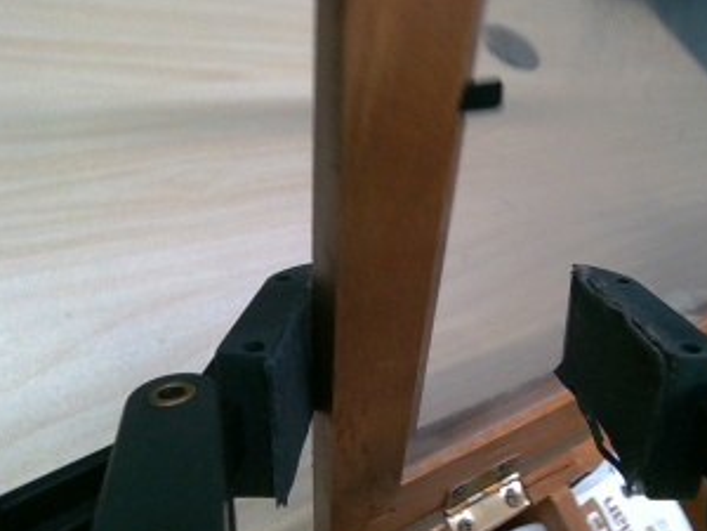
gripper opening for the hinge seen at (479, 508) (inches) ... 0.5
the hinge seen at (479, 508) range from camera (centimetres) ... 13.0
